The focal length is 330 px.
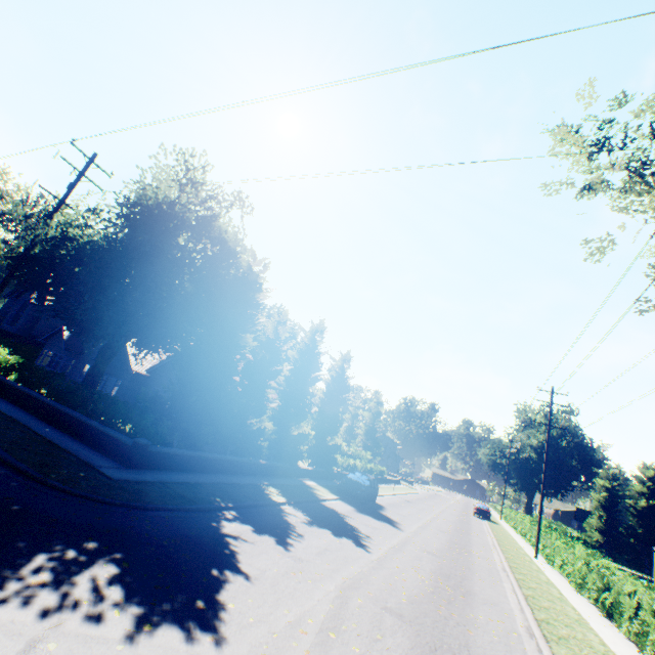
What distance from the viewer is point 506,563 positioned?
16.5 metres

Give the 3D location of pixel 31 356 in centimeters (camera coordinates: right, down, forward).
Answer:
(-3056, 301, 3378)

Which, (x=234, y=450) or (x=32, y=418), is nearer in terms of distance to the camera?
(x=32, y=418)

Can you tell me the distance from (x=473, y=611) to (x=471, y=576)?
407 cm

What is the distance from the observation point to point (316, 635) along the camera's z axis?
5383 mm

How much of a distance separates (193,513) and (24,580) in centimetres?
502

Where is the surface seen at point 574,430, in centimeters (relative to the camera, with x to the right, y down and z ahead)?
(4872, 2028, 6456)

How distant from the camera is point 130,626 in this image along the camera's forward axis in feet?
13.8

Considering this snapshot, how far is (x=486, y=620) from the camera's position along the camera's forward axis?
8516 millimetres

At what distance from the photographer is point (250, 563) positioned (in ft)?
23.6

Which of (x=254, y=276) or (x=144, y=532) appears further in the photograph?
(x=254, y=276)

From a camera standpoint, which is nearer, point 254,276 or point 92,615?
point 92,615

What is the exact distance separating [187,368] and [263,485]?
6542mm

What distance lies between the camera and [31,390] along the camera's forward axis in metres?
15.1

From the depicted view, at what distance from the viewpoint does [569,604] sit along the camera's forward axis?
41.4 feet

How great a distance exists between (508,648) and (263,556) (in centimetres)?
586

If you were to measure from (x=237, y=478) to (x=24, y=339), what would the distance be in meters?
37.1

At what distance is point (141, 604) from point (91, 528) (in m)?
2.51

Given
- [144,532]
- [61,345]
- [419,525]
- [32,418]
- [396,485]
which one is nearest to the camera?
[144,532]

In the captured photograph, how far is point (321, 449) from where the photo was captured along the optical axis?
85.3 ft

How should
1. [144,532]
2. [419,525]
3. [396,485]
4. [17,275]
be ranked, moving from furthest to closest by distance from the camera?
[396,485] > [419,525] > [17,275] > [144,532]

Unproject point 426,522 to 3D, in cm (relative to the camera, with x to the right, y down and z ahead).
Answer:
(660, 1302, 2188)

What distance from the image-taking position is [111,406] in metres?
13.3
